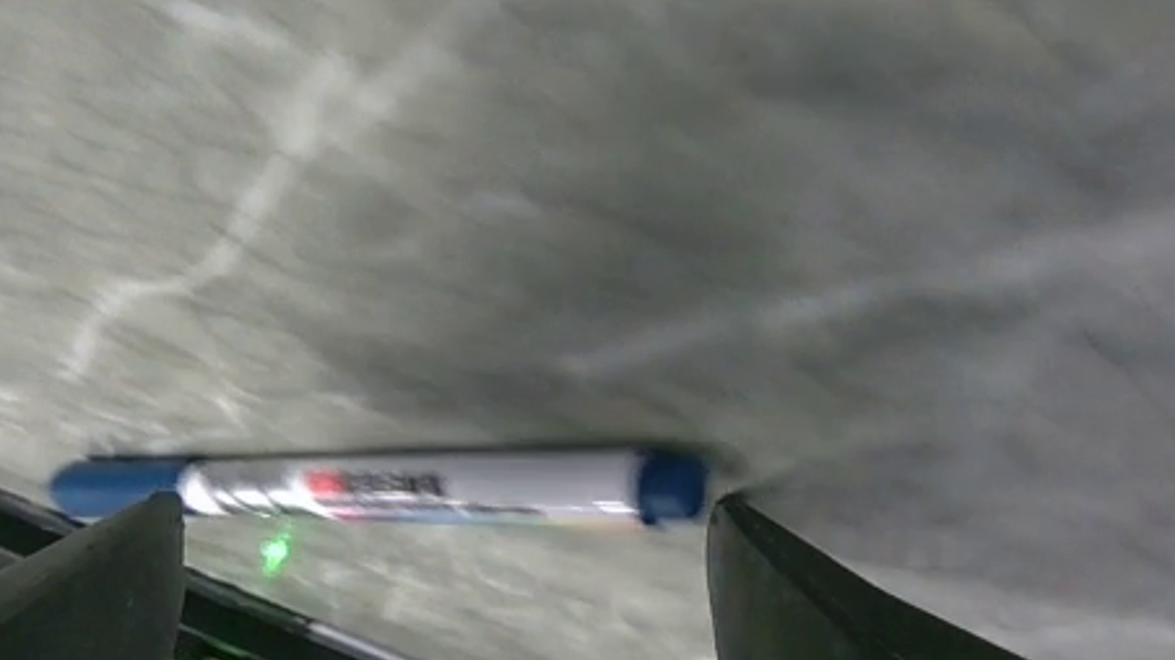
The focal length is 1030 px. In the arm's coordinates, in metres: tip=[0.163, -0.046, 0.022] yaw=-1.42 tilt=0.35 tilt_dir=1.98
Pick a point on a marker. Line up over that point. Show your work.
Marker: at (599, 484)
Where the gripper would land: (458, 482)
Error right in the image: about 0.021 m
Error up in the image: about 0.010 m
Image right, in the arm's axes = (cos(yaw), sin(yaw)) = (cos(-1.42), sin(-1.42)) = (0.150, -0.989)
Image up, in the arm's axes = (-sin(yaw), cos(yaw)) = (0.989, 0.150)
Move = error right * image right + error up * image up = 0.021 * (0.150, -0.989) + 0.010 * (0.989, 0.150) = (0.013, -0.019) m
New position = tip + move = (0.163, -0.046) + (0.013, -0.019) = (0.176, -0.065) m
Length of the move = sqrt(0.013^2 + (-0.019)^2) = 0.023 m
Lined up to begin with (within 0.02 m)? 0.023 >= 0.02, so no
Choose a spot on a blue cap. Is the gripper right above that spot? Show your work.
Blue cap: at (669, 476)
Where the gripper would land: (458, 482)
Error right in the image: about 0.030 m
Error up in the image: about 0.015 m
Image right, in the arm's axes = (cos(yaw), sin(yaw)) = (cos(-1.42), sin(-1.42)) = (0.150, -0.989)
Image up, in the arm's axes = (-sin(yaw), cos(yaw)) = (0.989, 0.150)
Move = error right * image right + error up * image up = 0.030 * (0.150, -0.989) + 0.015 * (0.989, 0.150) = (0.019, -0.027) m
New position = tip + move = (0.163, -0.046) + (0.019, -0.027) = (0.182, -0.073) m
Length of the move = sqrt(0.019^2 + (-0.027)^2) = 0.033 m
Lined up (within 0.02 m)? 0.033 >= 0.02, so no
